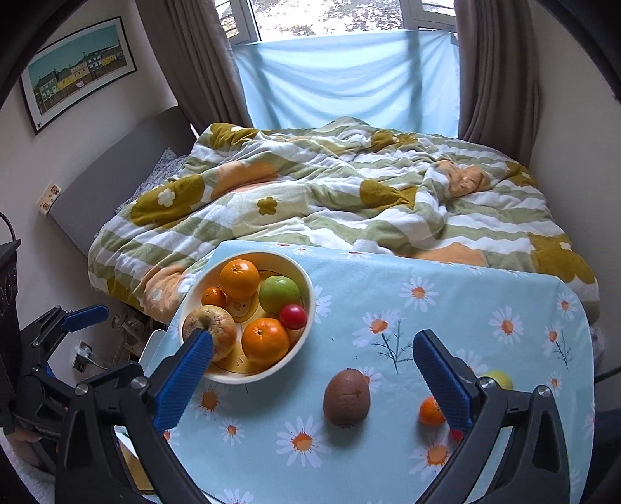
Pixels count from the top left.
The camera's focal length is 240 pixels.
Query: Estimate the camera's range to the cream bowl at (309, 309).
Result: 27.9 cm.
Query: Which is at less depth: the brown kiwi at (347, 397) or the blue curtain at (349, 76)?
Result: The brown kiwi.
Query: which of the small mandarin at (429, 411) and the spot at pixel (210, 442) does the camera see from farther away
Result: The spot at pixel (210, 442).
Query: The spot at pixel (342, 165) or the spot at pixel (283, 67), farther from camera?
Result: The spot at pixel (283, 67).
